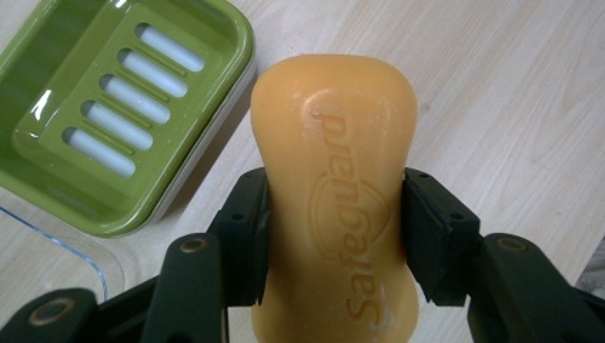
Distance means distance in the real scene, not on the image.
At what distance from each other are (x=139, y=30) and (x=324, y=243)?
0.165 m

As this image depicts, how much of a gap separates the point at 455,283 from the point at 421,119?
5.58 inches

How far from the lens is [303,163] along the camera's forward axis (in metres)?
0.079

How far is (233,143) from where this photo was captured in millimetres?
183

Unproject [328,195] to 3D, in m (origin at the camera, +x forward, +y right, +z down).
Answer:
(0.079, 0.007, 0.006)

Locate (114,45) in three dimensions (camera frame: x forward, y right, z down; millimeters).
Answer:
(169, -103, -70)

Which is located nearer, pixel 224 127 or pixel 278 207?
pixel 278 207

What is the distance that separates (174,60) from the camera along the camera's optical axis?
6.85 inches

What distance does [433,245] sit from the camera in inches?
2.87

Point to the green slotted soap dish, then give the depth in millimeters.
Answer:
(107, 107), 169 millimeters

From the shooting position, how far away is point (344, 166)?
0.256ft

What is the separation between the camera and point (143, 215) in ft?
0.471

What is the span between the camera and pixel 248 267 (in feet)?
0.230

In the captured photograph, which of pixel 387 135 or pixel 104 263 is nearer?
pixel 387 135

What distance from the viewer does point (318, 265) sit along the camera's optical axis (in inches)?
3.16

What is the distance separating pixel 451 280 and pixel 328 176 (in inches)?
1.48

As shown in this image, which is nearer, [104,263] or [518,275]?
[518,275]

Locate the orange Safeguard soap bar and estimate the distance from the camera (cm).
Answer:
(333,193), 7.9 cm
